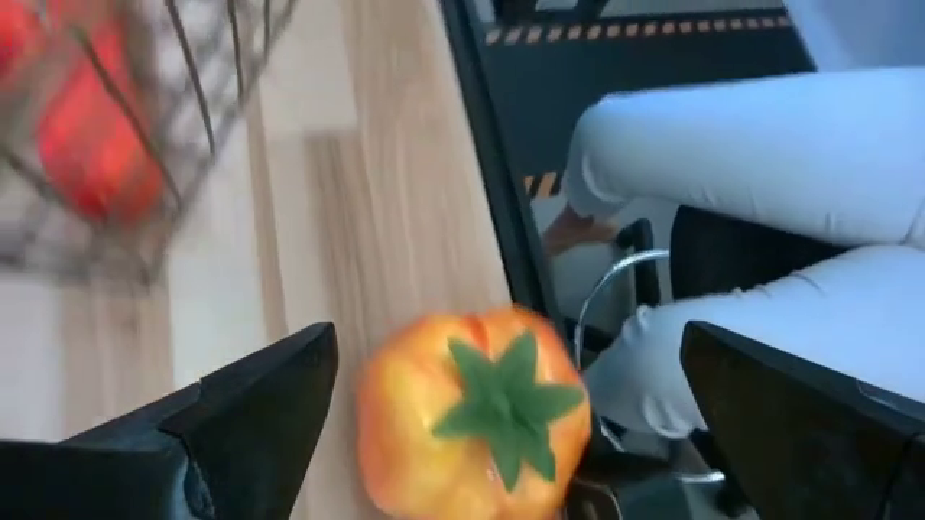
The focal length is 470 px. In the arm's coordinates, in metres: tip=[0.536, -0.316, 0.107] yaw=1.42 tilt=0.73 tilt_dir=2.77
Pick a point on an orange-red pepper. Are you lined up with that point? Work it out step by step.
Orange-red pepper: at (470, 412)
Where the gripper would land, going straight down: (479, 366)
Gap right in the image ≈ -0.002 m
Gap up in the image ≈ -0.013 m
Image right, in the arm's axes = (cos(yaw), sin(yaw)) = (cos(1.42), sin(1.42)) = (0.150, 0.989)
Image up, in the arm's axes = (-sin(yaw), cos(yaw)) = (-0.989, 0.150)
Move = gap right × image right + gap up × image up = -0.002 × (0.150, 0.989) + (-0.013) × (-0.989, 0.150) = (0.013, -0.004) m
Target = tip + move = (0.536, -0.316) + (0.013, -0.004) = (0.549, -0.320) m
Length of the move = √(0.013² + (-0.004)²) = 0.014 m
Lined up (within 0.02 m)? 0.014 < 0.02, so yes
